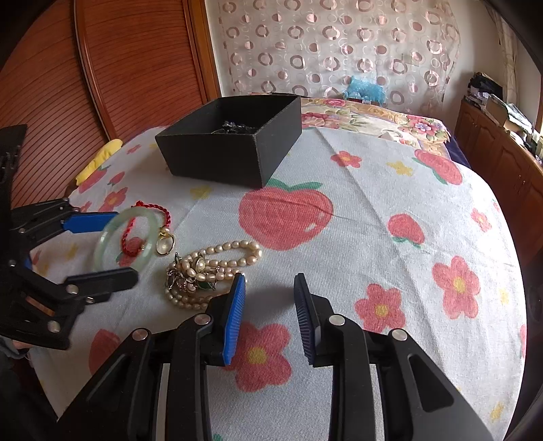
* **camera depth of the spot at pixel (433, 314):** 9.8 centimetres.
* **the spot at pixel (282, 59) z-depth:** 146.6 centimetres.
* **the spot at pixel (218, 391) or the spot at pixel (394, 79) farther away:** The spot at pixel (394, 79).
